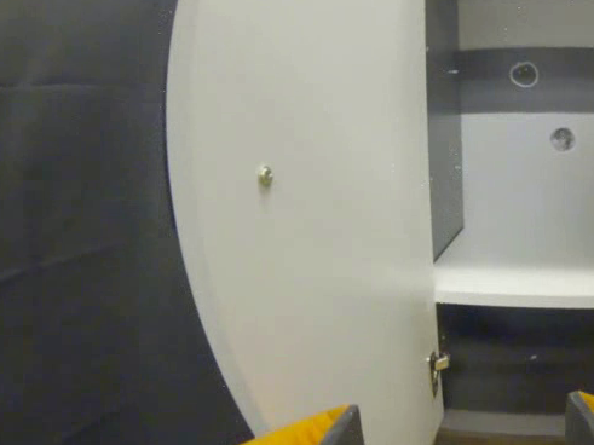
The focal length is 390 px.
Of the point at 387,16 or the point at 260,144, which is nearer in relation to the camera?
the point at 260,144

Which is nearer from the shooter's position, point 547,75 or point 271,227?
point 271,227

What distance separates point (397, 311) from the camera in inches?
10.75

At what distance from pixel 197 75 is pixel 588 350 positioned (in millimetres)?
571

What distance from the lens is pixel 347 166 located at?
214 millimetres

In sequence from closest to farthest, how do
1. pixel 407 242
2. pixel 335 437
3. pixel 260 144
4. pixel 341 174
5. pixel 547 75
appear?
pixel 335 437
pixel 260 144
pixel 341 174
pixel 407 242
pixel 547 75

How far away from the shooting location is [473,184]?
492mm

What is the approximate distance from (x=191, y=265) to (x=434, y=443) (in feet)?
1.339

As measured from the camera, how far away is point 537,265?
1.131 ft

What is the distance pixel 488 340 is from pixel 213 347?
50.0 centimetres

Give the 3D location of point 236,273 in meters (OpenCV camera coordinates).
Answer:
(-0.024, 0.022, 0.149)

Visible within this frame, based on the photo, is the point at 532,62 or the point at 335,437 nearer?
the point at 335,437

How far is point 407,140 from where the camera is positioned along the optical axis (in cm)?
28.6

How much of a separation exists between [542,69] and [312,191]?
43.7cm

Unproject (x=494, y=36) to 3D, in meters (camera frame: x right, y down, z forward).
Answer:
(0.253, -0.304, 0.435)

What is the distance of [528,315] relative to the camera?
476 mm

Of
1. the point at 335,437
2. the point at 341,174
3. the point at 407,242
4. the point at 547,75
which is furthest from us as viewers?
the point at 547,75

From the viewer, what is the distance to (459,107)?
0.472 metres

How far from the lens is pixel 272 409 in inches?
6.25

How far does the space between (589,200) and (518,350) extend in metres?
0.268

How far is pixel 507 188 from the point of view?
0.465 metres

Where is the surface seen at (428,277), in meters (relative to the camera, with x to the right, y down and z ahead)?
(0.118, 0.058, 0.335)

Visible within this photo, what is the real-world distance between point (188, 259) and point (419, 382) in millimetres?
273
